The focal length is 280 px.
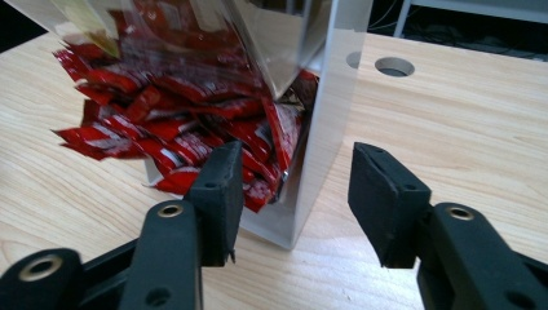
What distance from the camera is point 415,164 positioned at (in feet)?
0.83

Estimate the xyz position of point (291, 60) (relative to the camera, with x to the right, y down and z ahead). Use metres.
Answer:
(0.007, -0.038, 0.114)

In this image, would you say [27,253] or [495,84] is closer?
[27,253]

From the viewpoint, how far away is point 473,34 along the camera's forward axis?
67.45 inches

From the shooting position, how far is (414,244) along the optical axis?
0.08 metres

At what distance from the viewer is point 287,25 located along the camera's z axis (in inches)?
4.06

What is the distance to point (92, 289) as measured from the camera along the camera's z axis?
0.06 meters

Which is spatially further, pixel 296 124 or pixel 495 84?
pixel 495 84

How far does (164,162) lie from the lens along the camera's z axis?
0.464ft

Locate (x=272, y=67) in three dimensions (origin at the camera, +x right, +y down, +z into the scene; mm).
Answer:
(0, -30, 97)

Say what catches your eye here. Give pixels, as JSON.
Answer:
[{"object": "clear box", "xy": [330, 97]}]

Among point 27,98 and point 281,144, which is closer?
point 281,144

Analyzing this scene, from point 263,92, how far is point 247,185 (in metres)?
0.05

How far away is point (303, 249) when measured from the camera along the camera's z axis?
8.01 inches

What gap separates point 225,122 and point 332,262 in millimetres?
128

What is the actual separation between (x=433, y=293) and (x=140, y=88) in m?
0.13

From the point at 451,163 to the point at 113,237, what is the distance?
0.29m

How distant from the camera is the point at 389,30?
1.67 m
